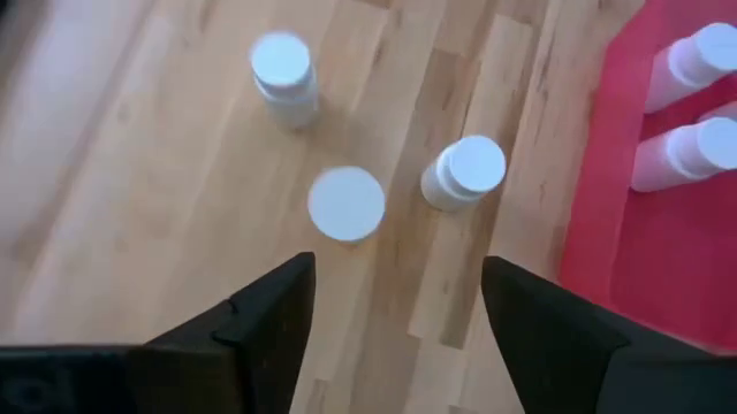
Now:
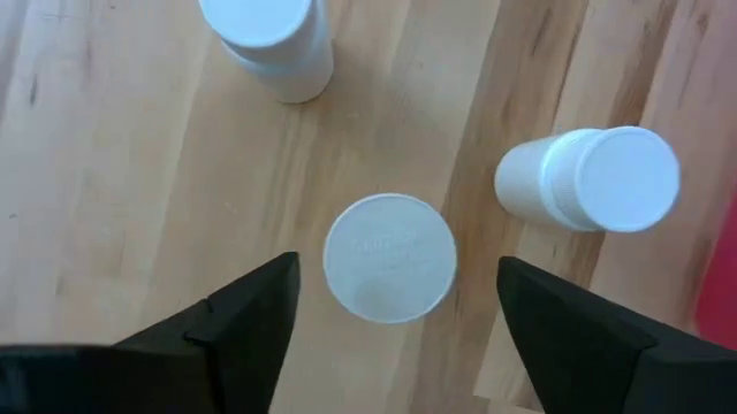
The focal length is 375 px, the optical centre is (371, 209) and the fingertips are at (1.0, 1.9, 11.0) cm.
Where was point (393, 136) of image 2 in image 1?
[355, 154]
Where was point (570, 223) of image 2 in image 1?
[456, 193]
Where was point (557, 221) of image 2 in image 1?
[451, 196]
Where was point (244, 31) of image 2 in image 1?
[271, 74]
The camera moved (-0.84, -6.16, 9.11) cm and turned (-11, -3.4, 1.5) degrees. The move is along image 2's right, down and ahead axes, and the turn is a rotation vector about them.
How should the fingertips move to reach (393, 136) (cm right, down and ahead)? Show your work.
In image 1: (355, 154)
Lens distortion: small
With the camera's turn undone = (355, 154) rotated by (11, 3.4, -1.5) degrees = (375, 78)
Parallax in y = 78 - 136 = -58 px
Pixels from centre = 78 - 209 = -131 px
Depth = (focal length × move down - pixels from centre × move ahead) / parallax = (375 × (-6.16) - (-131) × 9.11) / (-58) = (-2310 - (-1193.41)) / (-58) = -1116.59 / (-58) = 19.3 cm
Right of the camera = (x - centre x) × depth / focal length = (393 - 371) × 19.3 / 375 = 1.1 cm
Down from the camera = (y - centre y) × depth / focal length = (136 - 209) × 19.3 / 375 = -3.8 cm
Offset = (right, down, depth) - fingertips = (1.1, -3.8, 19.3) - (1.0, 1.9, 11.0) = (0.1, -5.7, 8.3) cm
Between the fingers? no
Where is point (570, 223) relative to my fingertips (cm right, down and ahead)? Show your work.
In image 1: (456, 193)
Lens distortion: small
With the camera's turn undone = (456, 193) rotated by (11, 3.4, -1.5) degrees = (481, 116)
Parallax in y = 116 - 223 = -107 px
Pixels from centre = 116 - 209 = -93 px
Depth = (focal length × move down - pixels from centre × move ahead) / parallax = (375 × (-6.16) - (-93) × 9.11) / (-107) = (-2310 - (-847.23)) / (-107) = -1462.77 / (-107) = 13.7 cm
Right of the camera = (x - centre x) × depth / focal length = (570 - 371) × 13.7 / 375 = 7.3 cm
Down from the camera = (y - centre y) × depth / focal length = (223 - 209) × 13.7 / 375 = 0.5 cm
Offset = (right, down, depth) - fingertips = (7.3, 0.5, 13.7) - (1.0, 1.9, 11.0) = (6.3, -1.4, 2.7) cm
Between the fingers? no
